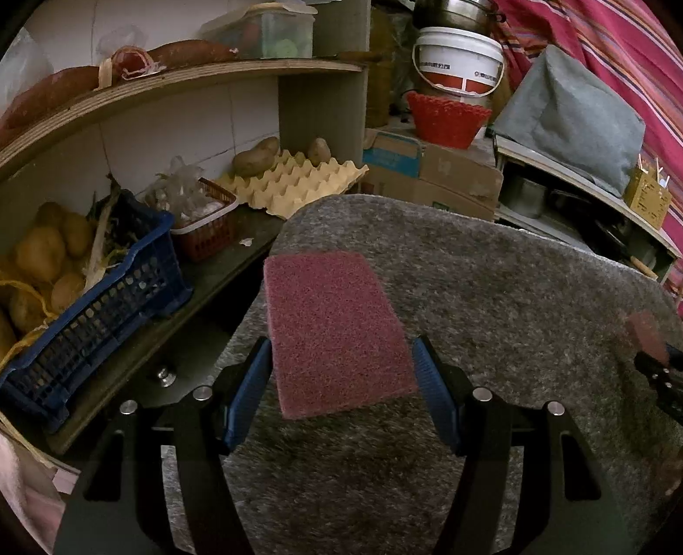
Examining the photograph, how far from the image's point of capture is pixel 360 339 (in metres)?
0.12

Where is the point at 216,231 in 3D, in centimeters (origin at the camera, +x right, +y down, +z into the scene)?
(-20.0, -7.3, 39.6)

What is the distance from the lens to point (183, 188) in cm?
36.3

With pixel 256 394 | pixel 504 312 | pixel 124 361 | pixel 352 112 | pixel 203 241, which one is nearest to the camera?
pixel 256 394

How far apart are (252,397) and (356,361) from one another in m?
0.05

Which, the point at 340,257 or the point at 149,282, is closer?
the point at 340,257

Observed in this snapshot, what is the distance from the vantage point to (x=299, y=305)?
0.427 feet

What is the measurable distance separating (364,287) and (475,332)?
13.2cm

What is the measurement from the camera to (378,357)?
0.382ft

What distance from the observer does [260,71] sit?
0.32m

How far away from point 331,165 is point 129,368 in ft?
1.98

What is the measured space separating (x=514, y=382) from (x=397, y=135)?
60.5cm

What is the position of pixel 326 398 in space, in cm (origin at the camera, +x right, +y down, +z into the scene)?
(-0.6, 5.1, 10.7)

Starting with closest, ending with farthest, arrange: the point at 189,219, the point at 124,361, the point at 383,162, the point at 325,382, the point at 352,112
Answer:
the point at 325,382, the point at 124,361, the point at 189,219, the point at 352,112, the point at 383,162

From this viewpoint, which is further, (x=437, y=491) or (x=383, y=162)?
(x=383, y=162)

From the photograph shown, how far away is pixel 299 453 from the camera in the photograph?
13.9 cm

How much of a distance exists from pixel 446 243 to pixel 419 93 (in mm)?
717

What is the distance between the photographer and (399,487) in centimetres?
12.3

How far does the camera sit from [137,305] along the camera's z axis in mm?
273

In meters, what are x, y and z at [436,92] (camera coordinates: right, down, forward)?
(0.300, -0.579, 0.667)

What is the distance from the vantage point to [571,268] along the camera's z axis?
264 millimetres

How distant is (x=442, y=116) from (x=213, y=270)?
0.61 meters

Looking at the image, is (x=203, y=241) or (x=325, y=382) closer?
(x=325, y=382)
